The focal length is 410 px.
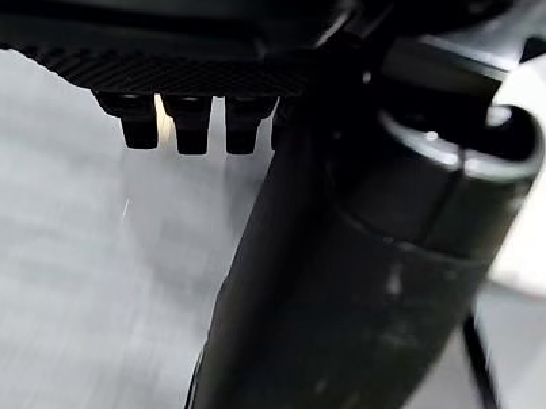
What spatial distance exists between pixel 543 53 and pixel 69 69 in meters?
0.074

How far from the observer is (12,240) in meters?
0.616

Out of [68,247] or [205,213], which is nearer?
[68,247]

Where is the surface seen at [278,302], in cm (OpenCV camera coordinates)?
(0.1, 1.5, 6.2)

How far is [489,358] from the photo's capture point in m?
0.954

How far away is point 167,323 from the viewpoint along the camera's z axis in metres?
0.673

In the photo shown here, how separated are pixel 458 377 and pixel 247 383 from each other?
40.10 inches

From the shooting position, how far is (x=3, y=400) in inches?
19.95

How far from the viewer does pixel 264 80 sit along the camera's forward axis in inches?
2.91

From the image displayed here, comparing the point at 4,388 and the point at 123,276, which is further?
the point at 123,276

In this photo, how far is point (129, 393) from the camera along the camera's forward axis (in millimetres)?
588

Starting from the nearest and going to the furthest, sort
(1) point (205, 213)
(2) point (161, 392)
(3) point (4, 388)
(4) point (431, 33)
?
(4) point (431, 33)
(3) point (4, 388)
(2) point (161, 392)
(1) point (205, 213)

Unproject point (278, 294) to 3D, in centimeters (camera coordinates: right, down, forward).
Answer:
(0.1, 1.3, 6.2)

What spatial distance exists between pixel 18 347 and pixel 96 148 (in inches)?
15.58

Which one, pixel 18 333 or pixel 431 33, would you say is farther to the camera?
pixel 18 333

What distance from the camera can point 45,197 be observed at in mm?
681

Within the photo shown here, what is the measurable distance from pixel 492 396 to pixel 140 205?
32.53 inches

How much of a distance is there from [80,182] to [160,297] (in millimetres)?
262

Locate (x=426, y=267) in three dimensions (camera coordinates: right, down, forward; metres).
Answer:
(0.020, 0.008, 0.057)

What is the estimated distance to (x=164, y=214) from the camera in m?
0.783

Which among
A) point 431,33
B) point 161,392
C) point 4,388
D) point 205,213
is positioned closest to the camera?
point 431,33

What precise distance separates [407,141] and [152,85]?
0.052 metres

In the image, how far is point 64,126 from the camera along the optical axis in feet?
2.552
